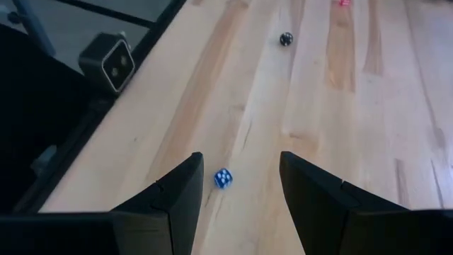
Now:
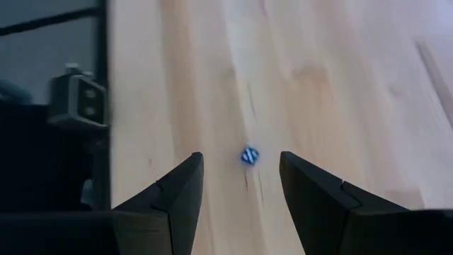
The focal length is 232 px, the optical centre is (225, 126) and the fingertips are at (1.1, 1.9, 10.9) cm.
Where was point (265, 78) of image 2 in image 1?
[266, 124]
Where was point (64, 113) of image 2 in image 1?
[95, 60]
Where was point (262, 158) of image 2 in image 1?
[232, 184]
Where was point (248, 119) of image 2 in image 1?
[236, 148]
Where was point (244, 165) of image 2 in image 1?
[214, 184]
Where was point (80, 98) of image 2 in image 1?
[114, 58]
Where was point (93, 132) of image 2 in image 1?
[104, 93]
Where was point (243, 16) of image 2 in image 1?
[272, 73]
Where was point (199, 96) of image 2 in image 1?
[206, 112]
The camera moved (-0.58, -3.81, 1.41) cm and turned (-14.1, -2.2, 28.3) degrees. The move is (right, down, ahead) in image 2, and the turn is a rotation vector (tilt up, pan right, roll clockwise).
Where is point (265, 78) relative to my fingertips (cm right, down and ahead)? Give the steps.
In image 1: (266, 124)
Lens distortion: small
Without the rotation = (266, 124) rotated by (14.1, 2.2, -28.3) degrees = (256, 45)
Disparity in y = 45 - 78 = -33 px
Pixels from centre = 45 - 126 = -81 px
Depth = (focal length * move down - pixels from centre * move ahead) / disparity = (232 * (-3.81) - (-81) * 1.41) / (-33) = (-883.92 - (-114.21)) / (-33) = -769.71 / (-33) = 23.3 cm
Right of the camera = (x - centre x) * depth / focal length = (265 - 225) * 23.3 / 232 = 4.0 cm
Down from the camera = (y - centre y) * depth / focal length = (78 - 126) * 23.3 / 232 = -4.8 cm
Offset = (right, down, depth) - fingertips = (4.0, -4.8, 23.3) - (1.1, 1.9, 10.9) = (2.9, -6.7, 12.4) cm
Would closing now pinch that exact spot? no
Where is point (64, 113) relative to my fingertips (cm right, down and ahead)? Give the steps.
In image 1: (95, 60)
Lens distortion: small
Without the rotation = (95, 60) rotated by (14.1, 2.2, -28.3) degrees = (68, 72)
Disparity in y = 72 - 113 = -41 px
Pixels from centre = 72 - 126 = -54 px
Depth = (focal length * move down - pixels from centre * move ahead) / disparity = (232 * (-3.81) - (-54) * 1.41) / (-41) = (-883.92 - (-76.14)) / (-41) = -807.78 / (-41) = 19.7 cm
Right of the camera ~ -13.9 cm
Down from the camera ~ -1.1 cm
Offset = (right, down, depth) - fingertips = (-13.9, -1.1, 19.7) - (1.1, 1.9, 10.9) = (-15.0, -3.0, 8.8) cm
Would closing now pinch that exact spot? no
